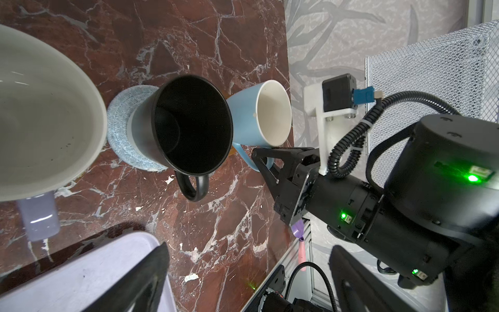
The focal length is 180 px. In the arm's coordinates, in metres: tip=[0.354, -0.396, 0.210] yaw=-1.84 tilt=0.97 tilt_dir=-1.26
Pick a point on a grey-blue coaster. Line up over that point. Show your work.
Grey-blue coaster: at (119, 127)
Where the gripper would land: (127, 199)
Offset right in the image ≈ -0.011 m
Offset up in the image ≈ 0.082 m
Image right, in the arm's axes = (cos(yaw), sin(yaw)) = (cos(-1.84), sin(-1.84)) = (-0.266, -0.964)
Image up, in the arm's axes = (-sin(yaw), cos(yaw)) = (0.964, -0.266)
Move = offset right * image right + offset up * image up = -0.011 * (-0.266, -0.964) + 0.082 * (0.964, -0.266) = (0.082, -0.011) m
New position = tip + move = (0.354, -0.396) + (0.082, -0.011) = (0.436, -0.407) m
Distance to move = sqrt(0.082^2 + (-0.011)^2) = 0.083 m
Lined up already (within 0.02 m)? 0.083 >= 0.02, so no
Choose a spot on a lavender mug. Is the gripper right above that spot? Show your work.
Lavender mug: at (40, 108)
Where the gripper would land: (127, 199)
Offset right in the image ≈ -0.070 m
Offset up in the image ≈ 0.092 m
Image right, in the arm's axes = (cos(yaw), sin(yaw)) = (cos(-1.84), sin(-1.84)) = (-0.266, -0.964)
Image up, in the arm's axes = (-sin(yaw), cos(yaw)) = (0.964, -0.266)
Move = offset right * image right + offset up * image up = -0.070 * (-0.266, -0.964) + 0.092 * (0.964, -0.266) = (0.107, 0.043) m
New position = tip + move = (0.354, -0.396) + (0.107, 0.043) = (0.461, -0.353) m
Distance to move = sqrt(0.107^2 + 0.043^2) = 0.115 m
Lined up (within 0.02 m)? 0.115 >= 0.02, so no
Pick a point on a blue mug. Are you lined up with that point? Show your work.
Blue mug: at (249, 118)
Where the gripper would land: (127, 199)
Offset right in the image ≈ 0.100 m
Offset up in the image ≈ 0.095 m
Image right, in the arm's axes = (cos(yaw), sin(yaw)) = (cos(-1.84), sin(-1.84)) = (-0.266, -0.964)
Image up, in the arm's axes = (-sin(yaw), cos(yaw)) = (0.964, -0.266)
Move = offset right * image right + offset up * image up = 0.100 * (-0.266, -0.964) + 0.095 * (0.964, -0.266) = (0.065, -0.122) m
New position = tip + move = (0.354, -0.396) + (0.065, -0.122) = (0.419, -0.518) m
Distance to move = sqrt(0.065^2 + (-0.122)^2) = 0.138 m
Lined up (within 0.02 m)? 0.138 >= 0.02, so no
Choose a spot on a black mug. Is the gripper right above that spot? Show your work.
Black mug: at (189, 127)
Where the gripper would land: (127, 199)
Offset right in the image ≈ 0.063 m
Offset up in the image ≈ 0.088 m
Image right, in the arm's axes = (cos(yaw), sin(yaw)) = (cos(-1.84), sin(-1.84)) = (-0.266, -0.964)
Image up, in the arm's axes = (-sin(yaw), cos(yaw)) = (0.964, -0.266)
Move = offset right * image right + offset up * image up = 0.063 * (-0.266, -0.964) + 0.088 * (0.964, -0.266) = (0.068, -0.084) m
New position = tip + move = (0.354, -0.396) + (0.068, -0.084) = (0.422, -0.480) m
Distance to move = sqrt(0.068^2 + (-0.084)^2) = 0.108 m
Lined up (within 0.02 m)? 0.108 >= 0.02, so no
